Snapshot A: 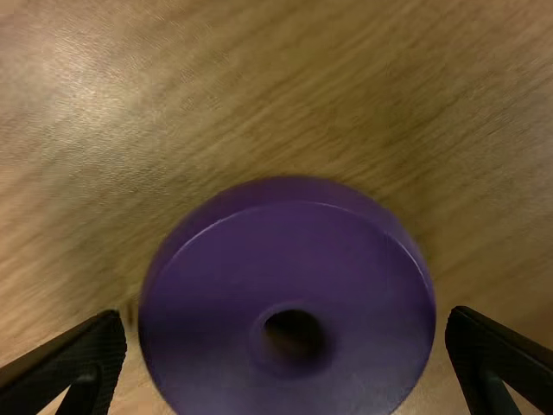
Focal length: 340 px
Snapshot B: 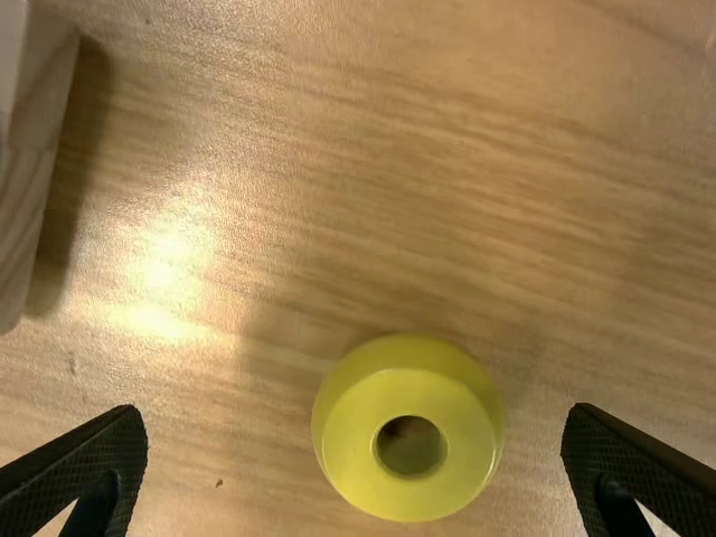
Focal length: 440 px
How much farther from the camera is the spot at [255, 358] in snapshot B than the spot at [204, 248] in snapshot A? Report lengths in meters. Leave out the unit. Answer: 0.049
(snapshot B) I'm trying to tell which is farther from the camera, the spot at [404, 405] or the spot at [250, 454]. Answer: spot at [250, 454]
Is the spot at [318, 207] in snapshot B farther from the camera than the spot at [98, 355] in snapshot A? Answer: yep
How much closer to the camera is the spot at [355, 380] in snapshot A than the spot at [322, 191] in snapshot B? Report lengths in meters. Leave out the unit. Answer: 0.027
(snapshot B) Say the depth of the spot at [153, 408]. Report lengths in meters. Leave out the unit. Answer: 0.130
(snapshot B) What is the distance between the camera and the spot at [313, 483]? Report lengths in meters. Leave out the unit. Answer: 0.132
